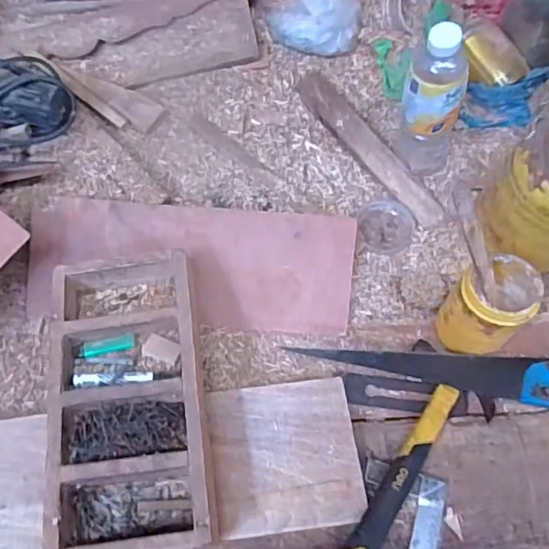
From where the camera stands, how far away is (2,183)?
78.2 centimetres

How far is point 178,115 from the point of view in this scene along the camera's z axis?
2.874 ft

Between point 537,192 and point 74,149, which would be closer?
point 537,192

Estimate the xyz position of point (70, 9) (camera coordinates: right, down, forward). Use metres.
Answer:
(-0.349, -0.451, 0.938)

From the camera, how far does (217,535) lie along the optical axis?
0.638 metres

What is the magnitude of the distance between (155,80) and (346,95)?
0.314 m

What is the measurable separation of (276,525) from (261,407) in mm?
145

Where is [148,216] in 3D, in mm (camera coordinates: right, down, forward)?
(-185, -84, 794)

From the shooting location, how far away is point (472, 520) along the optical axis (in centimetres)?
67.6

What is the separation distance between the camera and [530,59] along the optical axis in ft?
2.977

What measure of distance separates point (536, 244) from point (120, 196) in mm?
585

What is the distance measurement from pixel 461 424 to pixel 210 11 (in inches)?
28.70

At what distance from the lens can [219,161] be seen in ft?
2.820

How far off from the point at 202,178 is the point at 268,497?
47.2cm

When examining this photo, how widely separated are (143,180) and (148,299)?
0.600 ft

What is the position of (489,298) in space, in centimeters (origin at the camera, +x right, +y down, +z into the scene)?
(26.9, 3.2, 71.1)

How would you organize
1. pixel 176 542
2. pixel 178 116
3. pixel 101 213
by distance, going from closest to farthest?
1. pixel 176 542
2. pixel 101 213
3. pixel 178 116

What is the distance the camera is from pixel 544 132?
2.321 feet

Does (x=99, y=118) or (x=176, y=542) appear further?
(x=99, y=118)

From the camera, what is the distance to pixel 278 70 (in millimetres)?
923

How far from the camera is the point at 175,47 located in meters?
0.894

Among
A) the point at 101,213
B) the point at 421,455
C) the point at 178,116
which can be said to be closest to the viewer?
the point at 421,455

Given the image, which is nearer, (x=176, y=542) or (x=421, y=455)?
(x=176, y=542)
